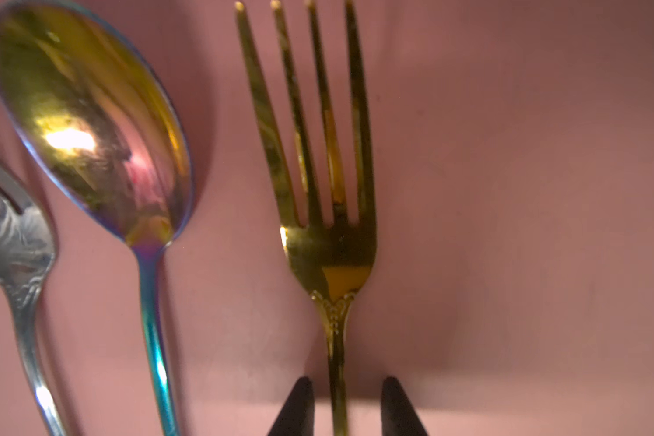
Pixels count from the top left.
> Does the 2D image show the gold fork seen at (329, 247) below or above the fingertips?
Above
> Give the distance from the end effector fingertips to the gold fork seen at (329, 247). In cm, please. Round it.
Approximately 5 cm
